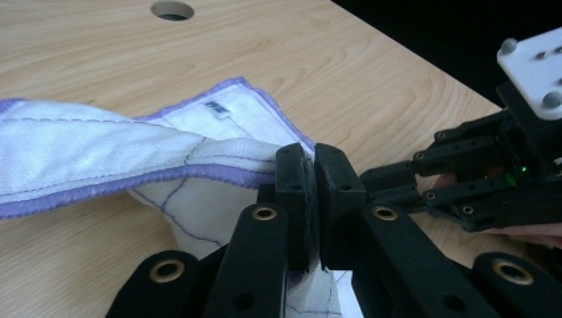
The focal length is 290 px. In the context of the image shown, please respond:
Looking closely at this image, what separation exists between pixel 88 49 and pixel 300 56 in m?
0.219

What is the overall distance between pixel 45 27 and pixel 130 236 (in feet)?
0.811

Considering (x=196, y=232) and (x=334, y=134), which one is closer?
(x=196, y=232)

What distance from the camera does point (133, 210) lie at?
7.31 inches

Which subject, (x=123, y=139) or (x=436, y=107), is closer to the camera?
(x=123, y=139)

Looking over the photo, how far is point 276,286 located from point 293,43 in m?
0.350

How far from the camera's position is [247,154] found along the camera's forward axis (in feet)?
0.428

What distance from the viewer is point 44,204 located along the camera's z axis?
0.113 metres

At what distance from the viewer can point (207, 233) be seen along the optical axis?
0.149 meters

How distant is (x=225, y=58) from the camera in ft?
1.011

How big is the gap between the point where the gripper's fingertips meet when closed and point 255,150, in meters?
0.031

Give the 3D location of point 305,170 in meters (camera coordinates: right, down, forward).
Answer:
(0.008, 0.004, 0.097)

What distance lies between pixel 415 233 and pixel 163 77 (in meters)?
0.266

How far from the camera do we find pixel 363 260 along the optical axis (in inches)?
2.88

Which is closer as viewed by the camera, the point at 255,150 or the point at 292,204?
the point at 292,204

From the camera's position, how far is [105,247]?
0.169 m

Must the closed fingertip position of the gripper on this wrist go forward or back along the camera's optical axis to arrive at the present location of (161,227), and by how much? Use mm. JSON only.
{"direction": "forward", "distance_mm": 69}

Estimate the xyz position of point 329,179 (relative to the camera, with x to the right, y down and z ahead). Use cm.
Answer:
(1.4, 0.6, 8.4)

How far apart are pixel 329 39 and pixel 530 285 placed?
0.379 m

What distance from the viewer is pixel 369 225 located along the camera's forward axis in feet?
0.221

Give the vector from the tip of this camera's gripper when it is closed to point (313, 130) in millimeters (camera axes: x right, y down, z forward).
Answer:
(20, -34, 154)

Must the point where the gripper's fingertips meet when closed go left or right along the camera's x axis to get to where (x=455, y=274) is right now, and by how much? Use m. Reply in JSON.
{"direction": "right", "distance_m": 0.022}

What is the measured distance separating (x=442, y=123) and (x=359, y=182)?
0.948 ft

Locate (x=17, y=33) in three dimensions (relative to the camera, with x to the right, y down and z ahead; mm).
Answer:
(-244, -116, 265)

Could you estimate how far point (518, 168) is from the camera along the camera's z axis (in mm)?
176

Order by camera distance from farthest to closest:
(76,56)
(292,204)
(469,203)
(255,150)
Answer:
(76,56) → (469,203) → (255,150) → (292,204)

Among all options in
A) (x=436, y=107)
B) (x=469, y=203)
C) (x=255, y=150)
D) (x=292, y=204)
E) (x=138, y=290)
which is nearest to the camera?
(x=138, y=290)
